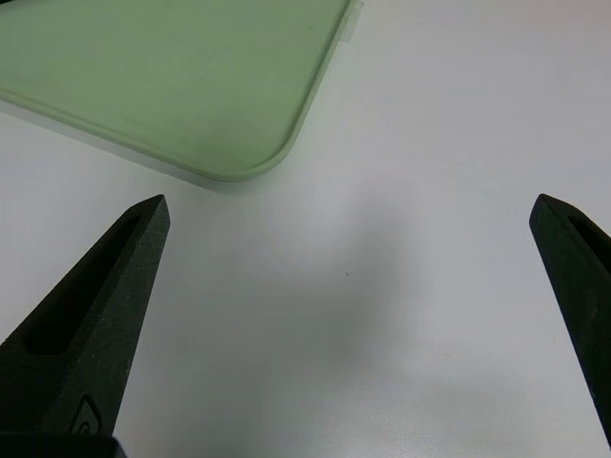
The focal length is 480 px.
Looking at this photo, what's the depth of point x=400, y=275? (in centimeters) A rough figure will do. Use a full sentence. From the look of it, point x=400, y=275 is 23 cm from the camera.
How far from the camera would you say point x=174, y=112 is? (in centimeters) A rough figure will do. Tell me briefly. The distance from the camera to point x=174, y=112 is 25 cm.
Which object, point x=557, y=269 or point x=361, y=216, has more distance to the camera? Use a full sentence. Between point x=557, y=269 and point x=361, y=216, the greater distance from the camera belongs to point x=361, y=216.
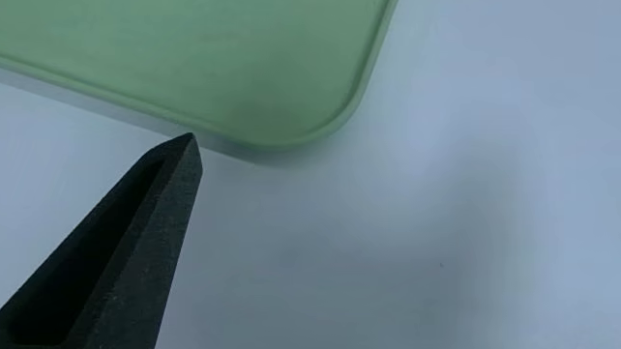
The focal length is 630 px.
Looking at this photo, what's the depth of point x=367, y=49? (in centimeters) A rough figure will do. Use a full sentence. From the look of it, point x=367, y=49 is 25 cm from the camera.
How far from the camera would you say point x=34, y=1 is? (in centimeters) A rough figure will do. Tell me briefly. The distance from the camera to point x=34, y=1 is 27 cm.
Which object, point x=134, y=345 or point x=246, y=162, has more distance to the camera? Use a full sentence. Between point x=134, y=345 and point x=246, y=162, the greater distance from the camera belongs to point x=246, y=162.
